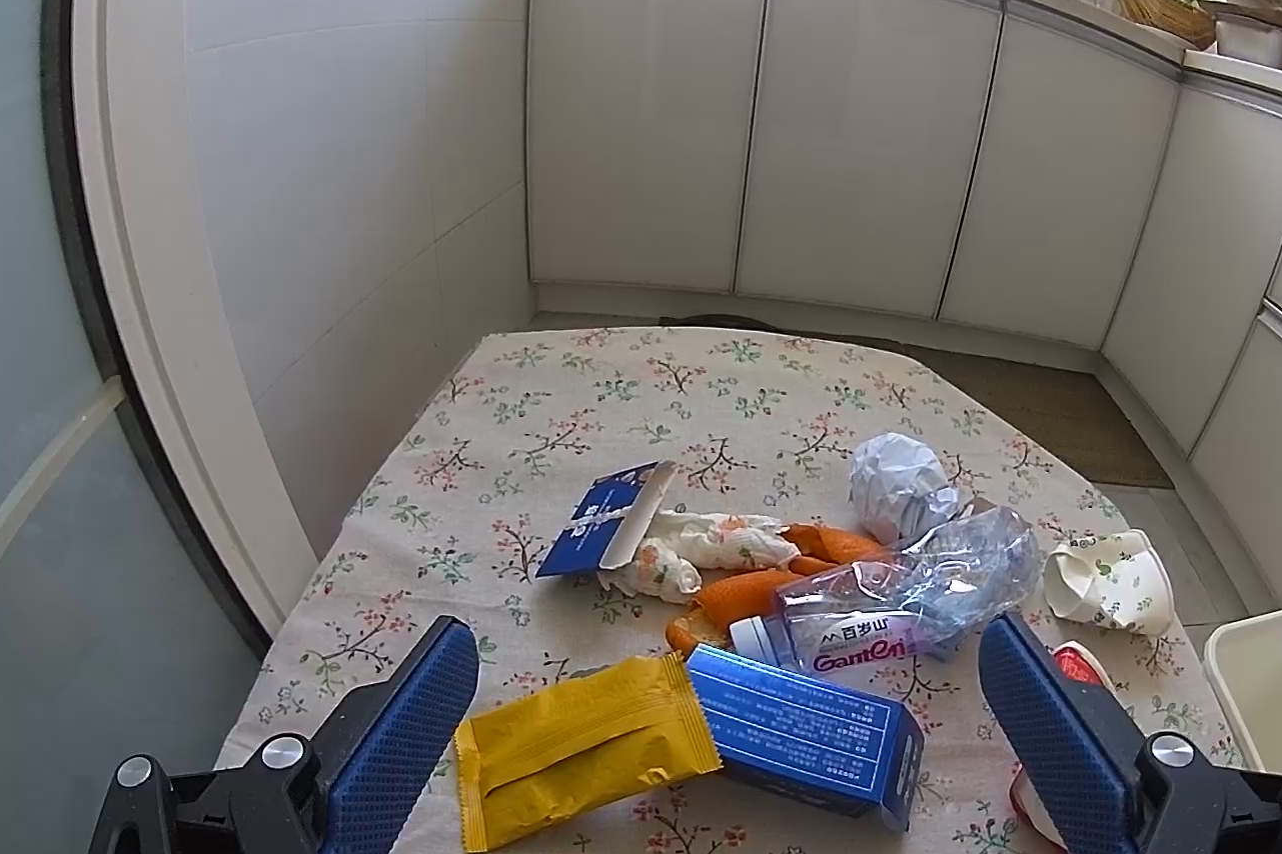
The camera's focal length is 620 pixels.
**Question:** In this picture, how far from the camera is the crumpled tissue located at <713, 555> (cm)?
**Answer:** 37.0

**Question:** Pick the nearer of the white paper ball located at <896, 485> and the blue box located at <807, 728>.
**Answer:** blue box

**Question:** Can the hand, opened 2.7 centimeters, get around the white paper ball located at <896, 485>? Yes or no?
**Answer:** No

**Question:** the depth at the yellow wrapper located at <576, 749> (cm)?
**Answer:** 24.3

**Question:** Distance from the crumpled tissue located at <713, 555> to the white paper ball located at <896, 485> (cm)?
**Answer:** 12.4

